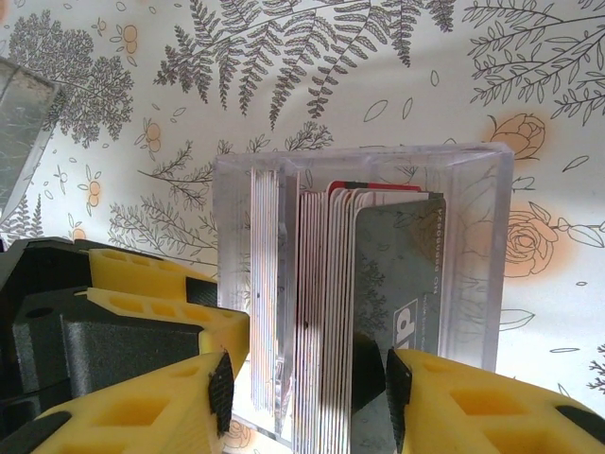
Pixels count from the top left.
To center on the grey card at pixel (403, 284), the arm must translate right.
The planar move that aligns the end effector with the credit cards at pixel (326, 312) is 0.4 centimeters to the right and 1.3 centimeters up.
To bring the jaws onto the grey card at pixel (403, 284) vertically in the wrist view, the gripper should travel 1.3 centimeters up.
